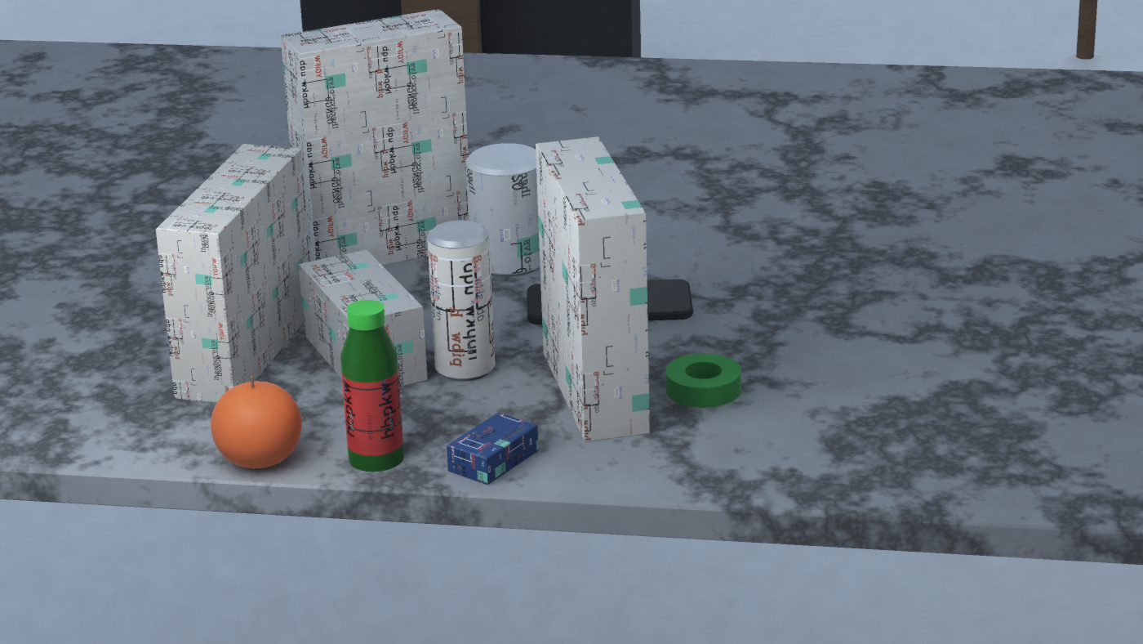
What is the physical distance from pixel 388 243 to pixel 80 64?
2.337 ft

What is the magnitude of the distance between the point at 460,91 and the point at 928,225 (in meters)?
0.48

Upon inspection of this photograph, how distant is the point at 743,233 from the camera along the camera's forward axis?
2467 mm

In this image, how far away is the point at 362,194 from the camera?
2383 mm

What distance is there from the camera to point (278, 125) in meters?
2.76

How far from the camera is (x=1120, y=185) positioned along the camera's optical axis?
8.356ft

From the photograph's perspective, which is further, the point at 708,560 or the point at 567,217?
the point at 708,560

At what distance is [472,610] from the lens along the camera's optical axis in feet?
11.39

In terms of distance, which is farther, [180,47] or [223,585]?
[223,585]

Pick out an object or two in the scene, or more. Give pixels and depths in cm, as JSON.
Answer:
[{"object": "can", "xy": [505, 205], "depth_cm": 235.5}, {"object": "bottle", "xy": [371, 390], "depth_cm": 202.6}]

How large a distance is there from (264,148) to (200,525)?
60.16 inches

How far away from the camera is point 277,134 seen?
274.0 centimetres

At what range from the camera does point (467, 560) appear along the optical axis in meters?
3.59

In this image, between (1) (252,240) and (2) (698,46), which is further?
(2) (698,46)

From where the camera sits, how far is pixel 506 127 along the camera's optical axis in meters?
2.74

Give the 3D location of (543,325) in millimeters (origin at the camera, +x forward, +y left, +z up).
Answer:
(2225, 25, -3)

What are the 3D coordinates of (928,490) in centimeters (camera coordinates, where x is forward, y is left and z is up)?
(200.5, -28.5, -13.5)

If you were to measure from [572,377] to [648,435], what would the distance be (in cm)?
8.0
